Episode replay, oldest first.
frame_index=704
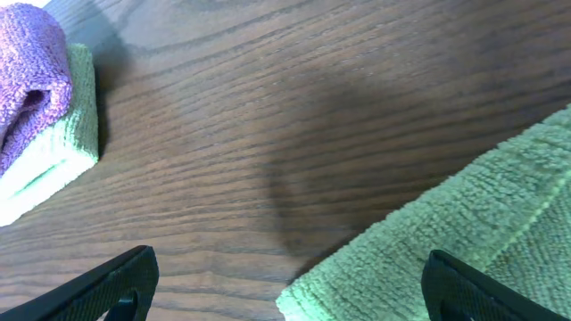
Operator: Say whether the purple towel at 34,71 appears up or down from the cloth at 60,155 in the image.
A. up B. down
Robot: A
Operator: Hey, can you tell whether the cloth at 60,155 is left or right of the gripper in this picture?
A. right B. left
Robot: B
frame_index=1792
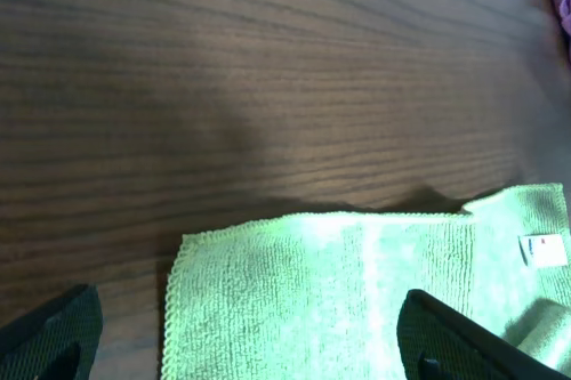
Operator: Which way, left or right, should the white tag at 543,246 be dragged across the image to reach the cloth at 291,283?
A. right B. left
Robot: B
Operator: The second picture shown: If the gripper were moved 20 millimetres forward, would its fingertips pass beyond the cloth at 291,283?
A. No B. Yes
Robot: A
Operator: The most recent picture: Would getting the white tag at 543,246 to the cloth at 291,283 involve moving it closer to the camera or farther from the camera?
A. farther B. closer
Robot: B
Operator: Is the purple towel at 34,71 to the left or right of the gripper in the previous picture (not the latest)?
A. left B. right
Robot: A
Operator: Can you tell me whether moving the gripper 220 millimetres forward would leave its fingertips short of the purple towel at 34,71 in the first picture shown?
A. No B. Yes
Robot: A
